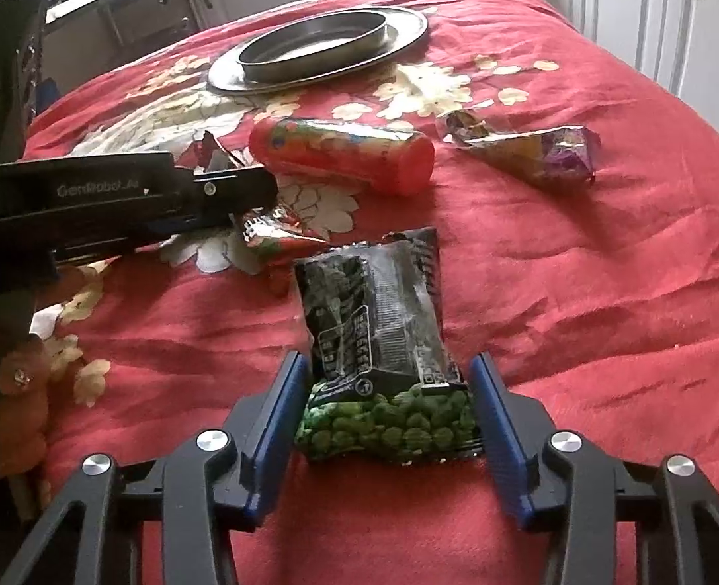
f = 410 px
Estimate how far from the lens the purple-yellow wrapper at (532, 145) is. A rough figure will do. ~16 cm
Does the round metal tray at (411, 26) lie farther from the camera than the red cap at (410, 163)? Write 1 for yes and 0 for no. 1
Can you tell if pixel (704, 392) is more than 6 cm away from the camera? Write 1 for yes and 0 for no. 1
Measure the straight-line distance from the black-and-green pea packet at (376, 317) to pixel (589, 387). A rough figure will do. ~7 cm
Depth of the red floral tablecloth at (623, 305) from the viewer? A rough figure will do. ~12 cm
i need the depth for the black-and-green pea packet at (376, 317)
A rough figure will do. ~11 cm
